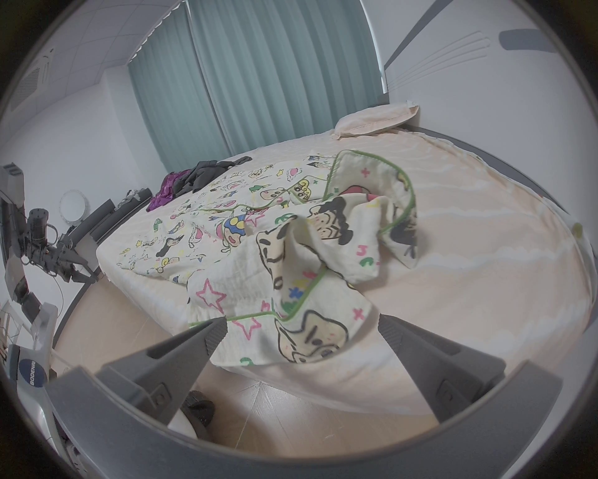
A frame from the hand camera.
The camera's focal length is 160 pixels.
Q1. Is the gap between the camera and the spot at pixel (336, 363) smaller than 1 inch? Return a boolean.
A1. False

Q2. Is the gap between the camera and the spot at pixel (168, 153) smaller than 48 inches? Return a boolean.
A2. False

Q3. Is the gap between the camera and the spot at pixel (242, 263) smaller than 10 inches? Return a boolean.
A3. True

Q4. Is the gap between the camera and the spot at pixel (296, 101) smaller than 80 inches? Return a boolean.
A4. True

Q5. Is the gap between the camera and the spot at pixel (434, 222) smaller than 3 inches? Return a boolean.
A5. False

